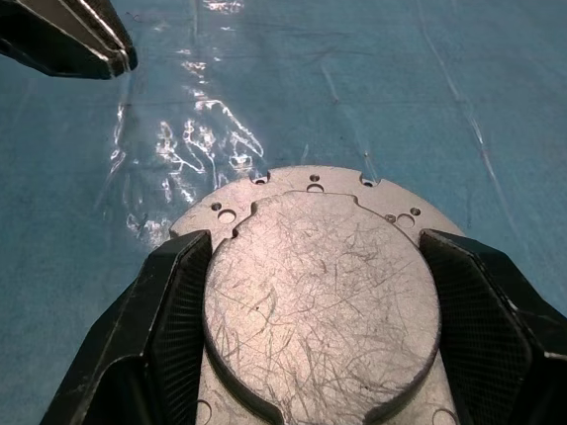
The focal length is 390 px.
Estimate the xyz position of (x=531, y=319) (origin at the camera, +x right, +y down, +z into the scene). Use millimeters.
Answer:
(41, 18, 65)

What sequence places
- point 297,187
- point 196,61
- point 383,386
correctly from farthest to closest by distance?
1. point 196,61
2. point 297,187
3. point 383,386

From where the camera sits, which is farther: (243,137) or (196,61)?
(196,61)

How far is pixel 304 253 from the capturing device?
9.1cm

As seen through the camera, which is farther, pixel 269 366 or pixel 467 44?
pixel 467 44

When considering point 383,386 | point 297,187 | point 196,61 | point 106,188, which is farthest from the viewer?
point 196,61

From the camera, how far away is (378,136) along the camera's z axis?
0.186m

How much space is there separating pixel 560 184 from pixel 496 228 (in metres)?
0.048

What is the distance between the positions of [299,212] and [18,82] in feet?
0.561

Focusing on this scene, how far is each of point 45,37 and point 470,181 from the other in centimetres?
16.8

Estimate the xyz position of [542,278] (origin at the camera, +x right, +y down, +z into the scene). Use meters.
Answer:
(0.101, 0.026, 0.153)

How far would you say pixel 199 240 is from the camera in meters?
0.092

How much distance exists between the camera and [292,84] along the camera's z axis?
0.201 metres

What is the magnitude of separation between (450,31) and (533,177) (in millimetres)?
117

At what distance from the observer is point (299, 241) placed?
0.093 meters

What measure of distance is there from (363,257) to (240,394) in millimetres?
40

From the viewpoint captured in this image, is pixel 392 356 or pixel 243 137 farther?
pixel 243 137

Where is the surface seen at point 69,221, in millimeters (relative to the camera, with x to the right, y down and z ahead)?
(-82, 4, 145)

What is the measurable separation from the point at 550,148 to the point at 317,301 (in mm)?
176

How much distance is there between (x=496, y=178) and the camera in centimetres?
18.0

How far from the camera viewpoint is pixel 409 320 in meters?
0.080

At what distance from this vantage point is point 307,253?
91 mm

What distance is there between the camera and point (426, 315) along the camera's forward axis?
0.081 m
